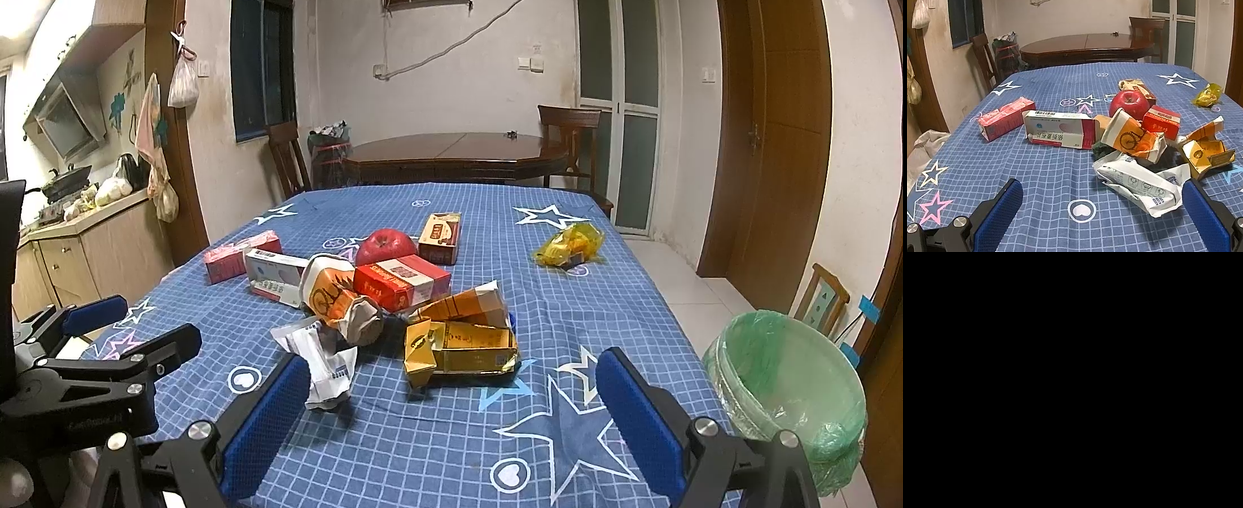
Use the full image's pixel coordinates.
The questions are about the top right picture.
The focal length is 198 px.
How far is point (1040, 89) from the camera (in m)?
0.580
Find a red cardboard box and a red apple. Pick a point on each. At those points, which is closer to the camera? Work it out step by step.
Red cardboard box: pixel (1162, 122), depth ≈ 28.4 cm
Red apple: pixel (1129, 104), depth ≈ 34.8 cm
Depths: 28.4 < 34.8
Closer to the camera: red cardboard box
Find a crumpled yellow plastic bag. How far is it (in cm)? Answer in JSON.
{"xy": [1208, 96], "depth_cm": 43.8}
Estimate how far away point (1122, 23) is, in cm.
203.2
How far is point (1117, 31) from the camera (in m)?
2.080
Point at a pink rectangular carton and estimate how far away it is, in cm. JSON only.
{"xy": [1005, 118], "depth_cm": 36.5}
